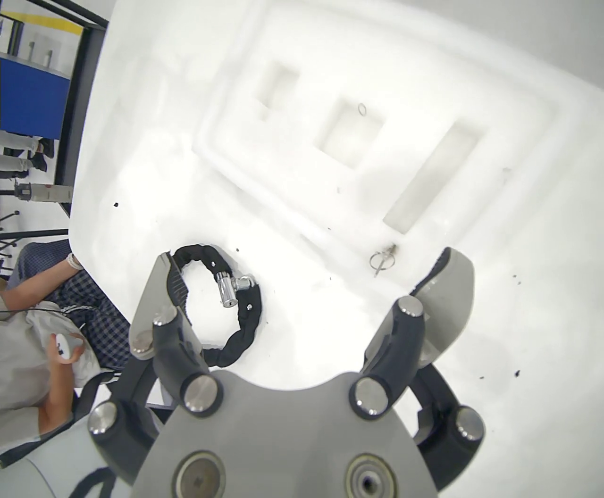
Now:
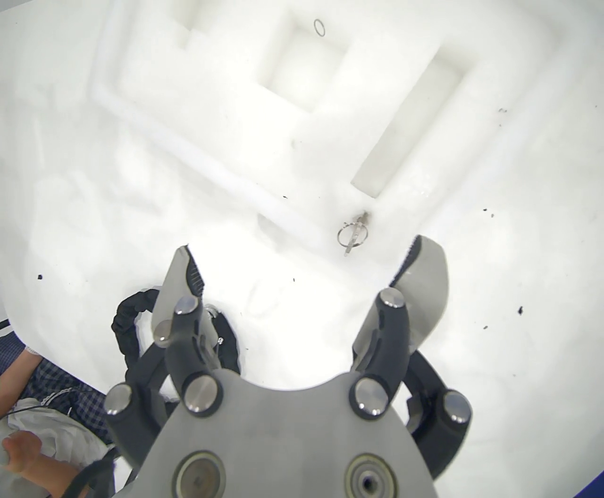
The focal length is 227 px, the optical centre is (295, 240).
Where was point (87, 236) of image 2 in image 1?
[172, 186]
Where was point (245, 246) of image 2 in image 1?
[298, 237]
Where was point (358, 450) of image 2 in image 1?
on the gripper
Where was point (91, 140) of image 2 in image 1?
[206, 114]
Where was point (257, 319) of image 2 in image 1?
[285, 300]
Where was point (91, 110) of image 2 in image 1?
[215, 92]
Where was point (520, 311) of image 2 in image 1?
[517, 373]
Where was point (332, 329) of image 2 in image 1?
[344, 331]
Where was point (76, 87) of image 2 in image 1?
[209, 68]
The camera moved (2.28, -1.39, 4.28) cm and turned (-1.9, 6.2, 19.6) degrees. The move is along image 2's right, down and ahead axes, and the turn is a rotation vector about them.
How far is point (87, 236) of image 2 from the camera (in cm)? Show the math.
In image 1: (172, 186)
Lens distortion: too large to triangulate
Depth ≈ 28.4 cm
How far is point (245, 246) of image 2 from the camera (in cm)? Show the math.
In image 1: (298, 237)
Lens distortion: small
With the camera's turn undone = (298, 237) rotated by (1.9, -6.2, -19.6) degrees = (271, 233)
Shift in x = 271 - 245 = 26 px
Pixels from centre = 271 - 295 = -24 px
Depth = (focal length * move right - pixels from centre * move ahead) / shift = (227 * 2.28 - (-24) * 4.28) / 26 = (517.56 - (-102.72)) / 26 = 620.28 / 26 = 23.9 cm
